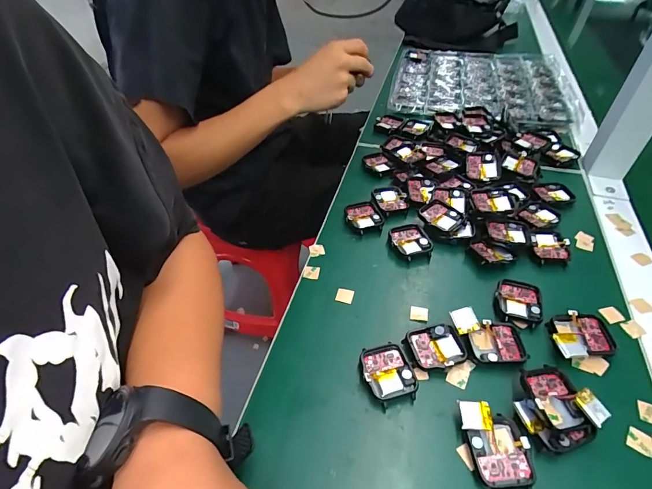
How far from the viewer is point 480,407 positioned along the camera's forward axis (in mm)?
265

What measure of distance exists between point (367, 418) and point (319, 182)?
18.00 inches

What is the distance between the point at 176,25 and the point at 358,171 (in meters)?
0.274

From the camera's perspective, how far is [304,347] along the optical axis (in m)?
0.317

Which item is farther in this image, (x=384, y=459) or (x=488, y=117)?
(x=488, y=117)

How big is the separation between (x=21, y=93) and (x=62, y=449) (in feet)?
0.534

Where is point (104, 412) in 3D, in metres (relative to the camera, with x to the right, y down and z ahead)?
(-0.117, 0.089, 0.199)

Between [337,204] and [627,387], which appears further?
[337,204]

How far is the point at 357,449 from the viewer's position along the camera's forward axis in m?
0.263

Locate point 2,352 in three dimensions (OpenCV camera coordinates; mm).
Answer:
(-128, 43, 149)

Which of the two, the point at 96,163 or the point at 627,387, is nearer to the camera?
the point at 96,163

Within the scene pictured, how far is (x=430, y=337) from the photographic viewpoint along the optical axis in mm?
316

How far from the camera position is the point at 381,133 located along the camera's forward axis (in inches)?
21.97

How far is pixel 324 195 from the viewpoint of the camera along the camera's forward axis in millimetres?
665

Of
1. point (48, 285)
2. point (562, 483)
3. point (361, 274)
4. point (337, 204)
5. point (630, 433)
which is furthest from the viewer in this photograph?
point (337, 204)

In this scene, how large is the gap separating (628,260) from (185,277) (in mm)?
425

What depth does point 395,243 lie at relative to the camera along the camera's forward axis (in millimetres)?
393

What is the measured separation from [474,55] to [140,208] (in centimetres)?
72.5

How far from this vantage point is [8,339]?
0.151m

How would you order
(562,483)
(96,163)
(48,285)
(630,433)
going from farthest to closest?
(630,433) → (562,483) → (96,163) → (48,285)

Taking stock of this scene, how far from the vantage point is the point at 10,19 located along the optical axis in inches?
6.70

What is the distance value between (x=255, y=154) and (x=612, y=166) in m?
0.505

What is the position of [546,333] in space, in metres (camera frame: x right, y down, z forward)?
(0.189, 0.076, 0.322)
